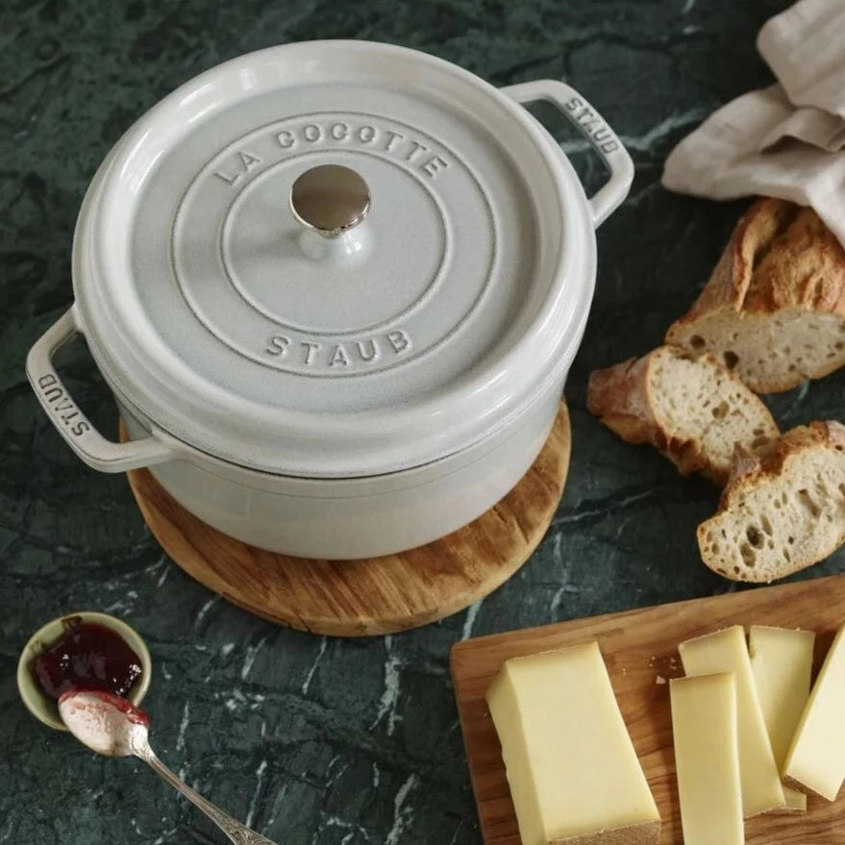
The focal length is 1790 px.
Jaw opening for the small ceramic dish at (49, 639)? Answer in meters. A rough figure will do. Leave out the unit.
0.06

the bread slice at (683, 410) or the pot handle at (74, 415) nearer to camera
pot handle

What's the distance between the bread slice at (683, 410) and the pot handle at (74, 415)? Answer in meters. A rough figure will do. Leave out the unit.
0.32

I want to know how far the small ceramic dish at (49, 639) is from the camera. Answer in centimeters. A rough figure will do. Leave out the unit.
85

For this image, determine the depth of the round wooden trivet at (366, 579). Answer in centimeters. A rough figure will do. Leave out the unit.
88

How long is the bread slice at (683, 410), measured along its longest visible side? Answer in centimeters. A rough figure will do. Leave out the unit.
10

